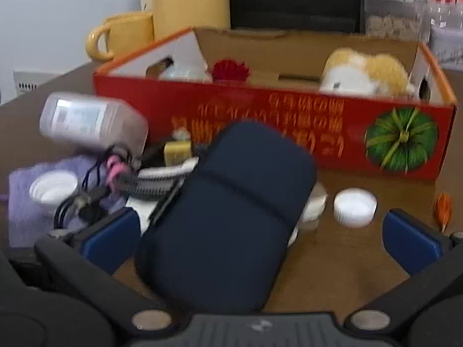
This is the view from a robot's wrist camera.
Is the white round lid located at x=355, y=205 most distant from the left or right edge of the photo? left
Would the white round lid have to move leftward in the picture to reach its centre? yes
